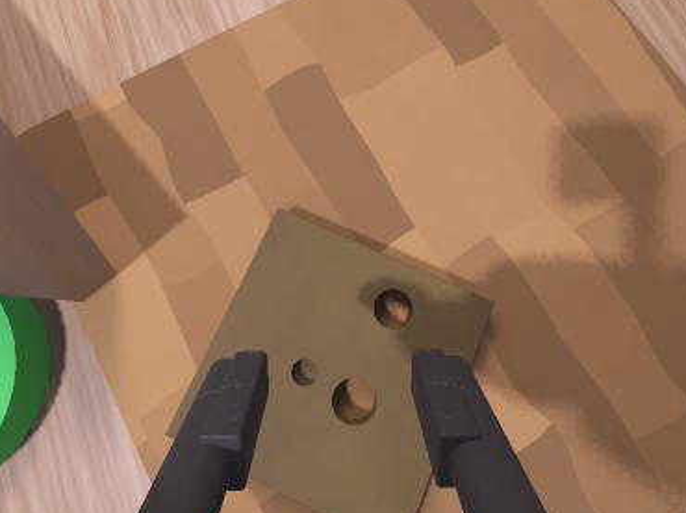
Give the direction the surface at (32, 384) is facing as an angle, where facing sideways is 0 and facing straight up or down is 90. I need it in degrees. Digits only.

0

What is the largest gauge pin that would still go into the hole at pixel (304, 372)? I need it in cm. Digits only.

1.3

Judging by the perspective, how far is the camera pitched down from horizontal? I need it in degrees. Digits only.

81

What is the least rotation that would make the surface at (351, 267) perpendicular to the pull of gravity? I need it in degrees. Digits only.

0

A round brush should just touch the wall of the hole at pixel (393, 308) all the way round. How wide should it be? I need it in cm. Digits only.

1.9

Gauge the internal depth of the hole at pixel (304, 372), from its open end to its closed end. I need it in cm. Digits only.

0.8

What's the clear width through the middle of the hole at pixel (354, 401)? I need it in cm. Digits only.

2.1

